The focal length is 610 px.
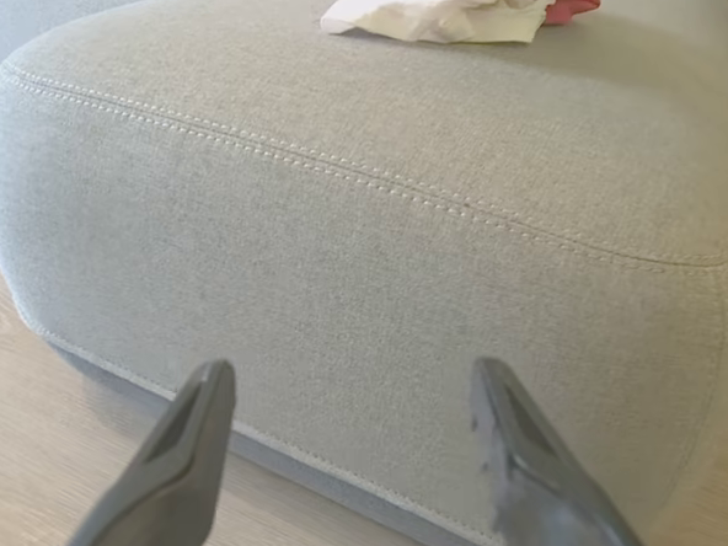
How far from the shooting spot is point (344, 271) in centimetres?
34.7

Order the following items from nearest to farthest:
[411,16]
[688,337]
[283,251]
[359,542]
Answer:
[688,337], [283,251], [411,16], [359,542]

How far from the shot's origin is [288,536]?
0.510 metres

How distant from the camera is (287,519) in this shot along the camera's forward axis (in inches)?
20.61

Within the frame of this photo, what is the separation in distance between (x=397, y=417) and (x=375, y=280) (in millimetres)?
94

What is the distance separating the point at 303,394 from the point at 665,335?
0.226 metres

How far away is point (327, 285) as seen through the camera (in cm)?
35.5

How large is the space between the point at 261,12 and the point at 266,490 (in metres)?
0.406

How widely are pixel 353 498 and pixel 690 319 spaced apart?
282 millimetres

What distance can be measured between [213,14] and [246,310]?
237mm

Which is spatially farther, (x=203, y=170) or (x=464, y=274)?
(x=203, y=170)

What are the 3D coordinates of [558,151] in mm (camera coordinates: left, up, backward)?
(-107, 67, -335)

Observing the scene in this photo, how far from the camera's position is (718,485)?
0.605 metres

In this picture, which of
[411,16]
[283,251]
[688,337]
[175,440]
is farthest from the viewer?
[411,16]

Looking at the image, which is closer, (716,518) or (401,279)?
(401,279)

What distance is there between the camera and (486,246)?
1.031 ft

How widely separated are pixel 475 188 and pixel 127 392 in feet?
1.265

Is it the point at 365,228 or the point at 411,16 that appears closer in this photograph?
the point at 365,228

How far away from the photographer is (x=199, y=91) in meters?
0.385

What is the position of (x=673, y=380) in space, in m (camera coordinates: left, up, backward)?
(-0.160, -0.056, -0.306)

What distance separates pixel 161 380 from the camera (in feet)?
1.560

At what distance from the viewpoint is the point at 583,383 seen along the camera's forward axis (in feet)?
1.022

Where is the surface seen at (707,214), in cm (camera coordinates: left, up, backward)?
(-18.3, 3.1, -32.0)
